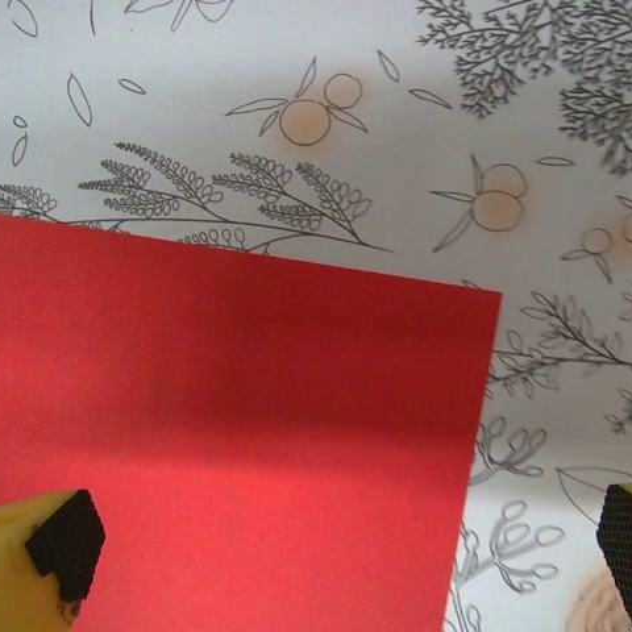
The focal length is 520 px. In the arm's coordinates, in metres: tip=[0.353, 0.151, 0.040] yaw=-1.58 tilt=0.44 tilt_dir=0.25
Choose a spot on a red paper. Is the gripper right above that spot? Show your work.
Red paper: at (263, 418)
Going straight down, the gripper lands at: (363, 466)
Gap right in the image: about -0.023 m
Gap up in the image: about 0.012 m
Image right, in the arm's axes = (cos(yaw), sin(yaw)) = (cos(-1.58), sin(-1.58)) = (-0.009, -1.000)
Image up, in the arm's axes = (-sin(yaw), cos(yaw)) = (1.000, -0.009)
Move = gap right * image right + gap up * image up = -0.023 * (-0.009, -1.000) + 0.012 * (1.000, -0.009) = (0.012, 0.023) m
Goal = tip + move = (0.353, 0.151) + (0.012, 0.023) = (0.365, 0.174) m
Distance to move = sqrt(0.012^2 + 0.023^2) = 0.026 m
Lined up (within 0.02 m)? 0.026 >= 0.02, so no
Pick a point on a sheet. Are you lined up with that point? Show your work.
Sheet: at (549, 152)
Going straight down, the gripper lands at: (363, 466)
Gap right in the image: about 0.042 m
Gap up in the image: about 0.071 m
Image right, in the arm's axes = (cos(yaw), sin(yaw)) = (cos(-1.58), sin(-1.58)) = (-0.009, -1.000)
Image up, in the arm's axes = (-sin(yaw), cos(yaw)) = (1.000, -0.009)
Move = gap right * image right + gap up * image up = 0.042 * (-0.009, -1.000) + 0.071 * (1.000, -0.009) = (0.071, -0.043) m
Goal = tip + move = (0.353, 0.151) + (0.071, -0.043) = (0.424, 0.108) m
Distance to move = sqrt(0.071^2 + (-0.043)^2) = 0.083 m
Lined up (within 0.02 m)? 0.083 >= 0.02, so no
